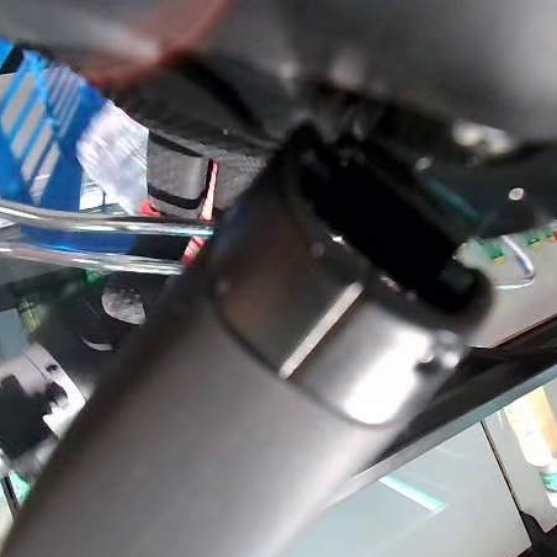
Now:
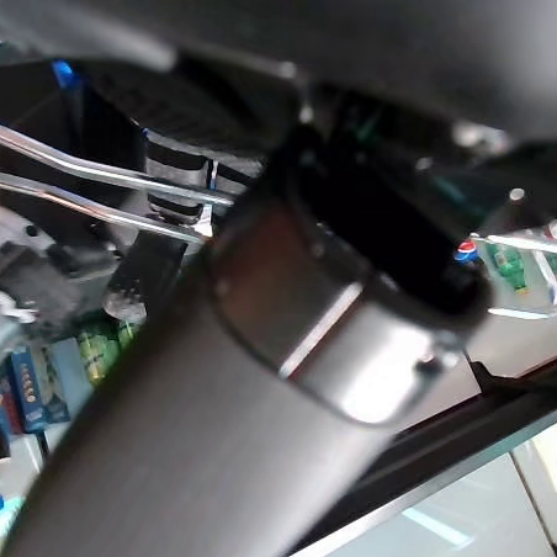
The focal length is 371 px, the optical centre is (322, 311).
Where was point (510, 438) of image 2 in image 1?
[483, 407]
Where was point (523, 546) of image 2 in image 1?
[492, 513]
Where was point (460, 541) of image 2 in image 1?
[434, 507]
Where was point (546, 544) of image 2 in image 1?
[515, 511]
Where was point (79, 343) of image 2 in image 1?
[21, 313]
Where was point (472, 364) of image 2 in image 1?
hidden
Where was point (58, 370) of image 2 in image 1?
out of view
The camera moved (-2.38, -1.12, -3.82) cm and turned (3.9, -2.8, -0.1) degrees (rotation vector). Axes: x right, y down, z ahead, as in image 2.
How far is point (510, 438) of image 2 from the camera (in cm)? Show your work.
Same point in image 1: (483, 407)
Lens distortion: small
With the camera's turn undone = (483, 407) rotated by (-3.9, 2.8, 0.1) degrees = (508, 437)
Parallax in x = 508 - 510 = -2 px, too small to triangulate
Depth ~ 52.2 cm
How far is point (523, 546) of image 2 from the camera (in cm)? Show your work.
Same point in image 1: (492, 513)
Lens distortion: small
With the camera's turn undone = (492, 513) rotated by (-3.9, 2.8, 0.1) degrees = (522, 553)
Parallax in y = 553 - 546 = 7 px, too small to triangulate
Depth ~ 76.4 cm
